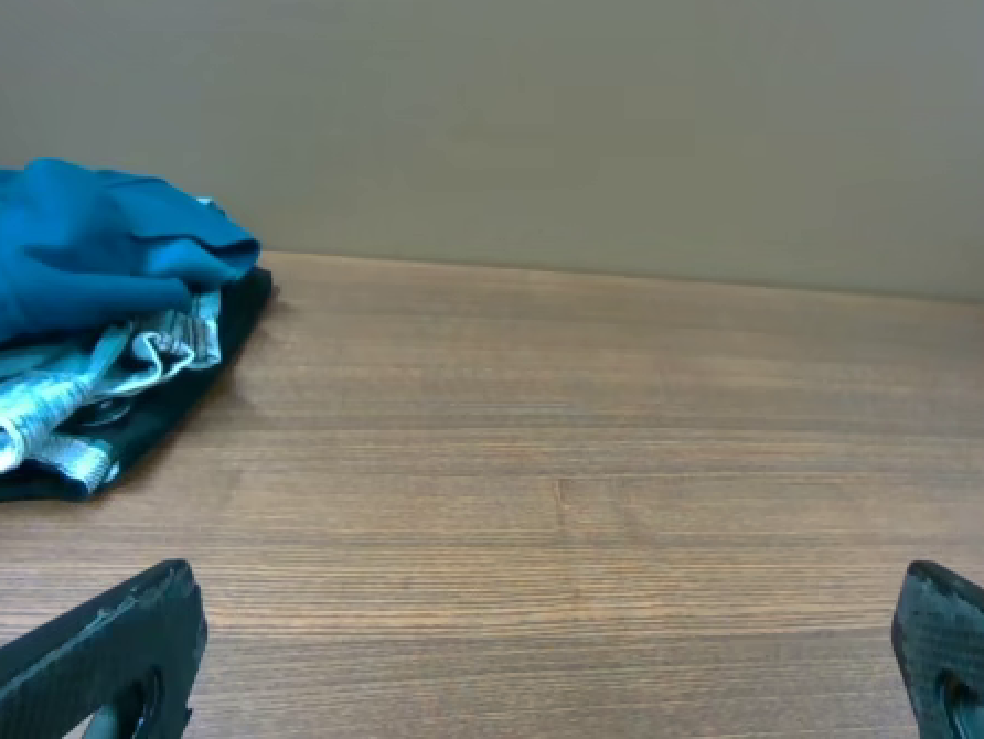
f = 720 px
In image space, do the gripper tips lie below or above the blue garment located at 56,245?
The gripper tips appear below the blue garment located at 56,245 in the image.
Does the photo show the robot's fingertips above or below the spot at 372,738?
The robot's fingertips appear above the spot at 372,738 in the photo.
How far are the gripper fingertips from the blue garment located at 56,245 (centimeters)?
About 36.0 cm from the blue garment located at 56,245.
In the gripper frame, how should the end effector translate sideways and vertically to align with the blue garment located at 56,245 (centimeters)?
To line the gripper up with the blue garment located at 56,245 in its own frame, it should move 24.4 cm to the left and 3.8 cm down.
